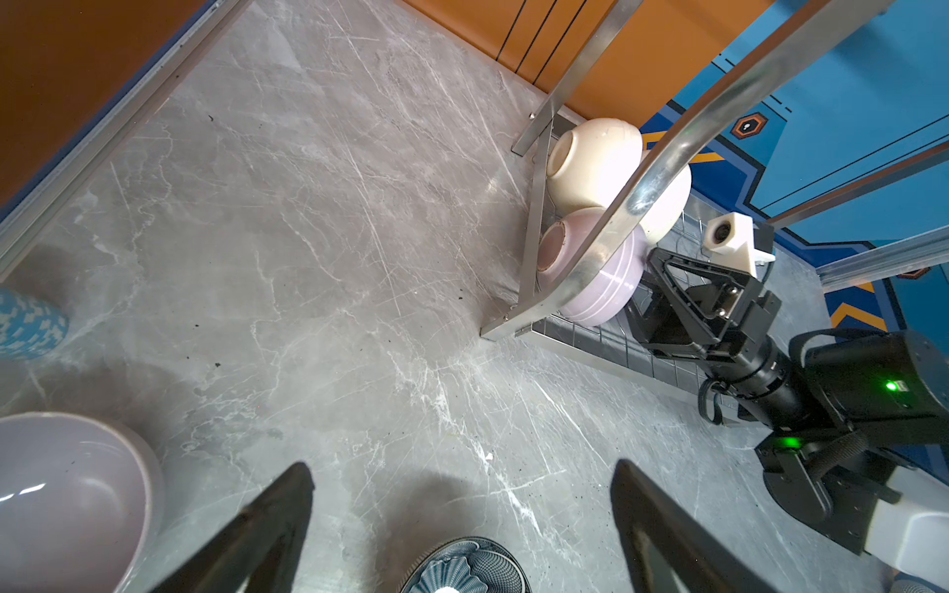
I need to know whether the glossy lilac bowl at pixel [598, 303] is less than 20 centimetres from the hand's fingertips. Return a boolean. false
